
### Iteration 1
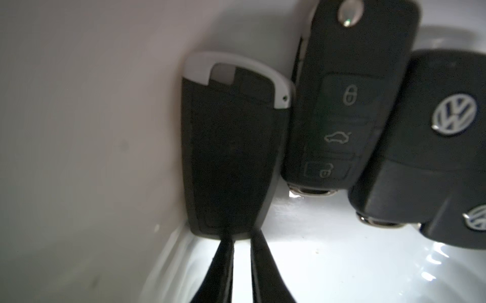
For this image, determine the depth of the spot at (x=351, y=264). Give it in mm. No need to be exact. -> 101 mm.
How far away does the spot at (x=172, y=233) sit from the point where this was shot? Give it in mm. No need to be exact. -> 96 mm.
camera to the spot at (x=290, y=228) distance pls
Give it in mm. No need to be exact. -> 94 mm.
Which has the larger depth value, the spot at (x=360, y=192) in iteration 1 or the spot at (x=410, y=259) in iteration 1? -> The spot at (x=410, y=259) in iteration 1.

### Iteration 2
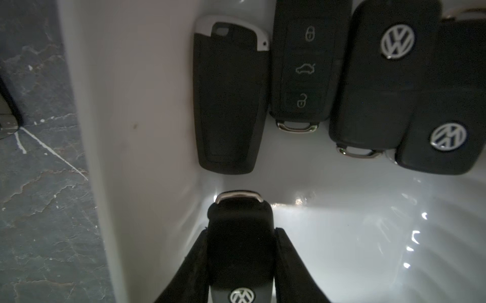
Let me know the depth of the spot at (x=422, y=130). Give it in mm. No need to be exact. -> 78 mm.
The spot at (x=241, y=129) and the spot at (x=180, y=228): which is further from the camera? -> The spot at (x=180, y=228).

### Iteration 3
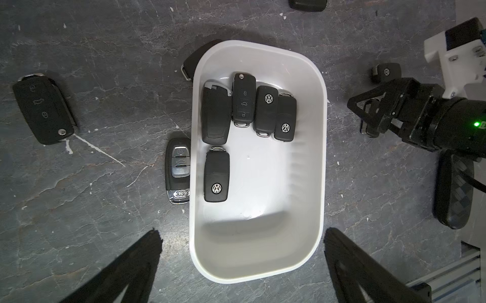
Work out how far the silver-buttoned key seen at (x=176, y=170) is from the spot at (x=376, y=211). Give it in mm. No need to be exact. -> 378 mm.
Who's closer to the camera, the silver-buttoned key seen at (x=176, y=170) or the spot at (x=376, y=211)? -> The silver-buttoned key seen at (x=176, y=170).
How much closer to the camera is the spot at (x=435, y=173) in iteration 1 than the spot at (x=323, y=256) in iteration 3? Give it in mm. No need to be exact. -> 236 mm.
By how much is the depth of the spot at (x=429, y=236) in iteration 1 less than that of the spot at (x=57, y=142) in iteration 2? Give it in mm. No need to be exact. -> 57 mm.
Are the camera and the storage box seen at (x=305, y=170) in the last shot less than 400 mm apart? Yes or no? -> Yes.
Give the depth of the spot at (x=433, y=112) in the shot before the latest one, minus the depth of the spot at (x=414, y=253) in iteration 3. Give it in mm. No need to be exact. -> -289 mm.
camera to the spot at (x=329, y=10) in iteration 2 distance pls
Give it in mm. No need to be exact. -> 72 mm.
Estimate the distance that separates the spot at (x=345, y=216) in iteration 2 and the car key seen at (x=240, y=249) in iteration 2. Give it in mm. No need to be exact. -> 73 mm.
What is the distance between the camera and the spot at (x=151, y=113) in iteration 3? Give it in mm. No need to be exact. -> 218 mm.
